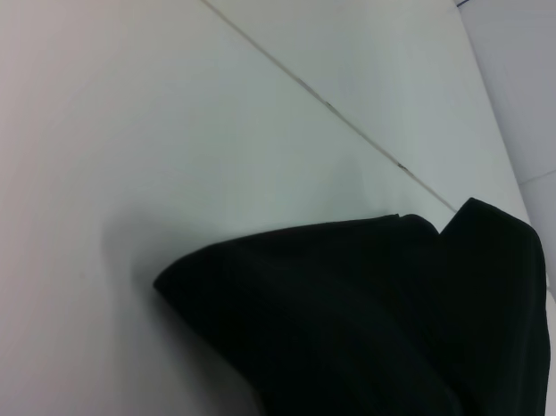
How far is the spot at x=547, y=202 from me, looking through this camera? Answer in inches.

32.2

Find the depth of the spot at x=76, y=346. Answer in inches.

6.2

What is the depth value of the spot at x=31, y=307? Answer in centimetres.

15.0

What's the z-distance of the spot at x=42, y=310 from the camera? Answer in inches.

6.0

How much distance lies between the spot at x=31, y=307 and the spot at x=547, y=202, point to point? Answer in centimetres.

81.5

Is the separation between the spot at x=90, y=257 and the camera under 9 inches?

Yes

